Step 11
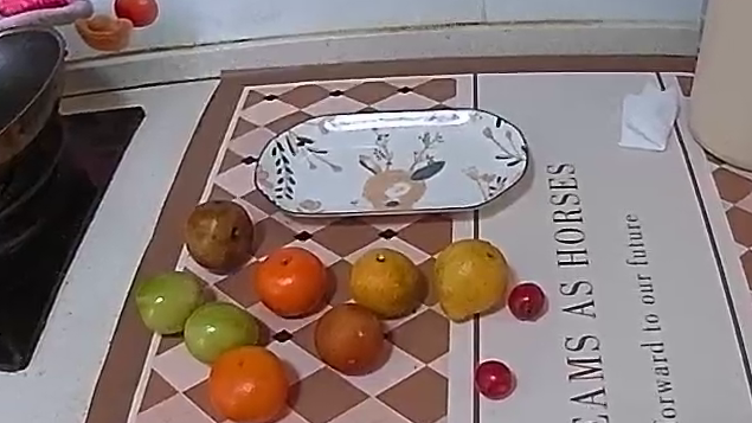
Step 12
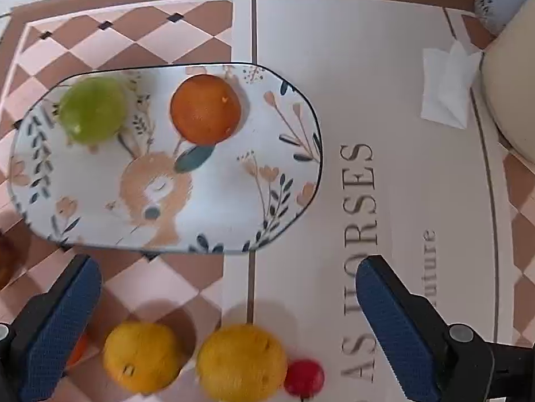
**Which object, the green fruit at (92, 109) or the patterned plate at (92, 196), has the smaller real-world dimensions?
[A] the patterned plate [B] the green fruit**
[B] the green fruit

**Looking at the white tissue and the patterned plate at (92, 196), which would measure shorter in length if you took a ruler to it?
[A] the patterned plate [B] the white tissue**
[B] the white tissue

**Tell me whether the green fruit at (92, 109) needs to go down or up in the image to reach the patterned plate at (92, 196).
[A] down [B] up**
[A] down

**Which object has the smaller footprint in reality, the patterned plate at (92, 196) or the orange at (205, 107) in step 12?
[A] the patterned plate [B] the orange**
[B] the orange

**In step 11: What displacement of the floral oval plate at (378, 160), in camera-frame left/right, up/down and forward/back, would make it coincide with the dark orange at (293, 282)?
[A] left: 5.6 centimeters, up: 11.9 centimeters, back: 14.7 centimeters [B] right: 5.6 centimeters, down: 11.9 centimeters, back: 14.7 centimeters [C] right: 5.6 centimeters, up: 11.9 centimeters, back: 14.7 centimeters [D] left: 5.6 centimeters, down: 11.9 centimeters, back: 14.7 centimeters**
[D] left: 5.6 centimeters, down: 11.9 centimeters, back: 14.7 centimeters

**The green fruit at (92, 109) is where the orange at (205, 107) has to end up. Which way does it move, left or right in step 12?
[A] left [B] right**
[A] left

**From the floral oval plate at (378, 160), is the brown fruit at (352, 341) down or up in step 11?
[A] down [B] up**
[A] down

